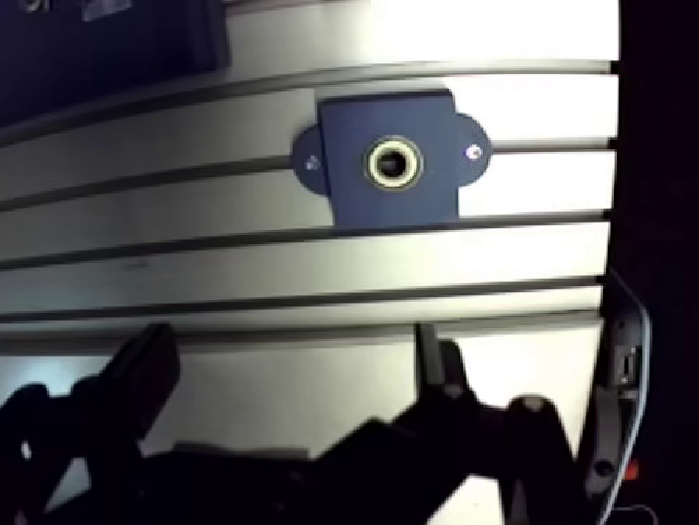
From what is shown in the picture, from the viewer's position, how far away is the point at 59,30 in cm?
28.4

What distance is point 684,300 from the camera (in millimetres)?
1395

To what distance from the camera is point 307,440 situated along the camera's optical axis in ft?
1.396

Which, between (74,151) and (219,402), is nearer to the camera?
(74,151)

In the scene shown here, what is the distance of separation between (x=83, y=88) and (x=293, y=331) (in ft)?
0.740

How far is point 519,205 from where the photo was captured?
330 millimetres

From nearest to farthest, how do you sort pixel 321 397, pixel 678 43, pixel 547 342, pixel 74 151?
pixel 74 151
pixel 547 342
pixel 321 397
pixel 678 43

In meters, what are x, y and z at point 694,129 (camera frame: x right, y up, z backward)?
(0.902, 0.362, -1.168)

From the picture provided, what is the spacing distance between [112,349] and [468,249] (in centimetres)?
28.2

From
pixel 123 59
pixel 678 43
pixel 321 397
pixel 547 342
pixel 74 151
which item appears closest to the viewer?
pixel 123 59

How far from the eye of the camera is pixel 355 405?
0.403 metres

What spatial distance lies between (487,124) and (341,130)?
8.9 cm

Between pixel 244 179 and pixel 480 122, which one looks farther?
pixel 244 179

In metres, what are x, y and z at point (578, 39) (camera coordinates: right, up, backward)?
(0.134, 0.134, -0.277)

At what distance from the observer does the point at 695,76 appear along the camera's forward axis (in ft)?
3.622

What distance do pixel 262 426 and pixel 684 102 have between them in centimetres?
129.9

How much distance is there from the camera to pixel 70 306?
38.9 centimetres

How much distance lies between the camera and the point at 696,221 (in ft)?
4.204

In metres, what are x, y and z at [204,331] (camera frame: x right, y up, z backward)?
(-0.110, -0.052, -0.394)

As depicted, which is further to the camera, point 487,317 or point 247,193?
point 487,317

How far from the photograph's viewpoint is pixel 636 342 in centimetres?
35.7

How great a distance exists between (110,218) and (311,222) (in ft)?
0.477
